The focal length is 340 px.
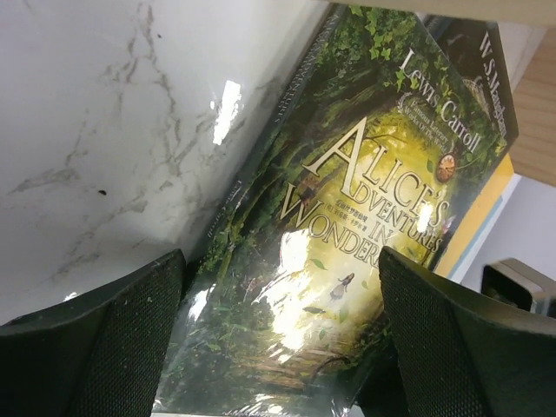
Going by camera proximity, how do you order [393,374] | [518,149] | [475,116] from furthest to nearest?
[518,149], [393,374], [475,116]

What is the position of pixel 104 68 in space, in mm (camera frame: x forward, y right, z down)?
(98, -52, -41)

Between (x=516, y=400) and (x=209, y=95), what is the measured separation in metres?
0.122

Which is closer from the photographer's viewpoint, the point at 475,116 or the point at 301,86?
the point at 301,86

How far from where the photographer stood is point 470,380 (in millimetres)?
73

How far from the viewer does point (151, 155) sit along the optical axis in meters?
0.120

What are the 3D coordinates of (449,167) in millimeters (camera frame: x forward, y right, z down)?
(210, 103, -26)

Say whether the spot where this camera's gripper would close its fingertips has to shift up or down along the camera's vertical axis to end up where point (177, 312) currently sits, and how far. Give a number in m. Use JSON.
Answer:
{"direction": "down", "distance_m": 0.024}

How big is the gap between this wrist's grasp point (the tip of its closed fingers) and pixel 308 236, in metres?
0.022

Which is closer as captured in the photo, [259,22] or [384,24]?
[259,22]

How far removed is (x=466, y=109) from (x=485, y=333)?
0.175 metres

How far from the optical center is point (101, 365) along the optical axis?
0.266ft

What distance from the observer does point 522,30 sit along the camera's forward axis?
12.52 inches

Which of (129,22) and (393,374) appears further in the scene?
(393,374)

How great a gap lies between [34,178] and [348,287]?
0.154 m

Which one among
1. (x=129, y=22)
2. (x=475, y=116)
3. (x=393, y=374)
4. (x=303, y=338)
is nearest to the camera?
(x=129, y=22)

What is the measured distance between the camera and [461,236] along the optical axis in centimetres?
32.2

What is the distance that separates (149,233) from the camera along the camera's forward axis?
13.5 cm

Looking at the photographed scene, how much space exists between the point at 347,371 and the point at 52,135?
0.673 feet

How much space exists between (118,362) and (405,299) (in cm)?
8.8

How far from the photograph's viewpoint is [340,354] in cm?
20.8

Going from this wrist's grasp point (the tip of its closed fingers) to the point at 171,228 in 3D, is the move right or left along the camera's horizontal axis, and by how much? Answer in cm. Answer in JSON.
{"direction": "left", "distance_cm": 4.4}

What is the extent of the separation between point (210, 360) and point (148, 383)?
0.175ft

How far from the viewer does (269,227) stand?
15.2 centimetres

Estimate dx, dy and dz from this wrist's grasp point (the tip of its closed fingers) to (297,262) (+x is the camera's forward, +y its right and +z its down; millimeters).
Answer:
(18, 9, 7)

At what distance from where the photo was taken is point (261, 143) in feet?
0.475

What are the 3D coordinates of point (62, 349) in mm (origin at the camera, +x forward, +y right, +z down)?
(67, -44, 28)
